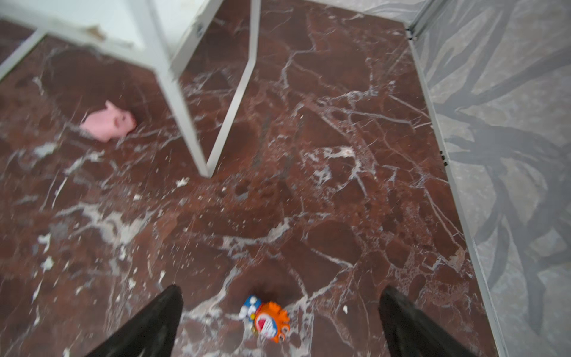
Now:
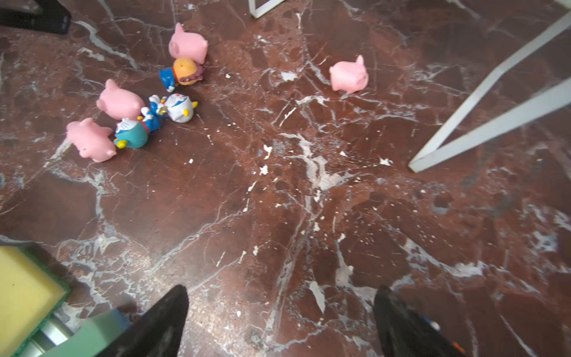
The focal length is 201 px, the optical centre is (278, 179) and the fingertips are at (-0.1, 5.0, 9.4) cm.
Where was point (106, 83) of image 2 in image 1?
out of view
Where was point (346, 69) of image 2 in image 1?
[99, 119]
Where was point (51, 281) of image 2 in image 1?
out of view
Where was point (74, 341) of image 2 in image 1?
out of view
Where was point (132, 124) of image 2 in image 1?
out of view
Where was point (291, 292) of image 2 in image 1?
out of view
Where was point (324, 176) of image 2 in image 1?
[124, 229]
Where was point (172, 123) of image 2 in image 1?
out of view
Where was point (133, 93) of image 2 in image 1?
out of view
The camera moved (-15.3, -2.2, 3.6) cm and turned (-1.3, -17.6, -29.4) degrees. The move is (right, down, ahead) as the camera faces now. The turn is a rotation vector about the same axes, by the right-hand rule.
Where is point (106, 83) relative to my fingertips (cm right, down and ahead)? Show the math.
In image 1: out of view, so can't triangulate
Estimated depth ≈ 21.6 cm
Right of the camera ≈ -18.4 cm
Down from the camera ≈ -9.7 cm
From the fingertips = (right, down, depth) - fingertips = (-18.4, -9.7, 21.6) - (-0.1, 5.0, 9.4) = (-18.3, -14.7, 12.2) cm
If I closed now, would that point be between the fingertips? no
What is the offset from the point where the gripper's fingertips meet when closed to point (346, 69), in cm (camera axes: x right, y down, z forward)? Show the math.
In image 1: (99, 119)
Lens distortion: small
With the camera's turn undone = (99, 119) rotated by (1.3, 17.6, 29.4) degrees = (227, 70)
Parallax in x = 227 - 346 = -119 px
Pixels from centre = 227 - 278 = -51 px
Depth = (focal length × move right - pixels from centre × move ahead) / parallax = (201 × (-15.3) - (-51) × 3.6) / (-119) = (-3075.3 - (-183.6)) / (-119) = -2891.7 / (-119) = 24.3 cm
Right of the camera ≈ 8.3 cm
Down from the camera ≈ -12.5 cm
From the fingertips = (right, down, depth) - fingertips = (8.3, -12.5, 24.3) - (-0.1, 5.0, 9.4) = (8.4, -17.5, 14.9) cm
If I closed now, would that point be between the fingertips? no
